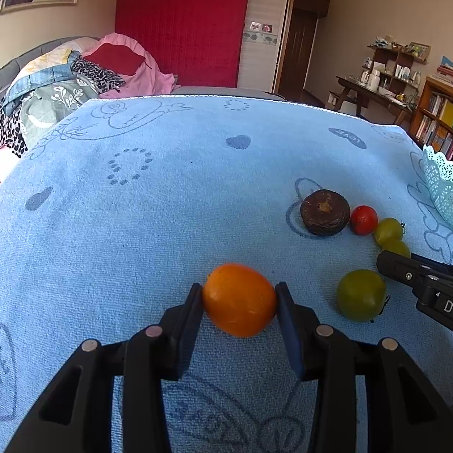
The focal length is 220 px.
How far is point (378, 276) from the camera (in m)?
0.123
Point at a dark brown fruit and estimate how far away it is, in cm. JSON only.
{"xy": [324, 210], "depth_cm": 16.6}
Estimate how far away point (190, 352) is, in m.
0.078
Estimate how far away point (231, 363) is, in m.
0.107
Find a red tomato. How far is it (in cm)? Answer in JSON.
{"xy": [363, 217], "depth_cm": 17.2}
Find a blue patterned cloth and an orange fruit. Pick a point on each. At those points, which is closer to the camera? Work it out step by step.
Blue patterned cloth: at (142, 194), depth ≈ 17.6 cm
Orange fruit: at (238, 297), depth ≈ 10.3 cm
Compare the depths: 10.3 < 17.6
Answer: orange fruit
